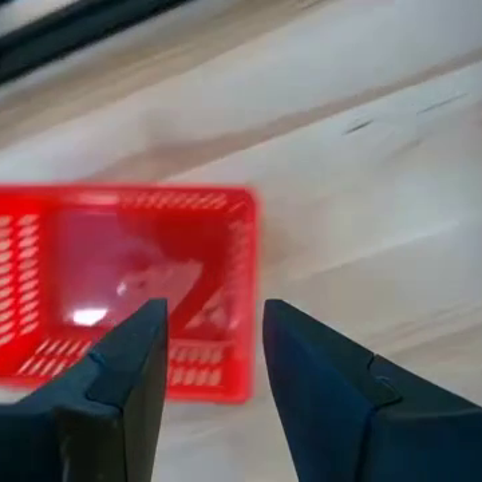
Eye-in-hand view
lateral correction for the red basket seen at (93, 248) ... Left.
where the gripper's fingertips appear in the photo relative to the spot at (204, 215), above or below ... Below.
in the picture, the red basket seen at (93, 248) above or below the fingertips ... Above.
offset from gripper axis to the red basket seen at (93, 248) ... Left 2.8 in, down 1.8 in.
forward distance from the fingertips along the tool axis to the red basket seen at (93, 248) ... 6.9 in.
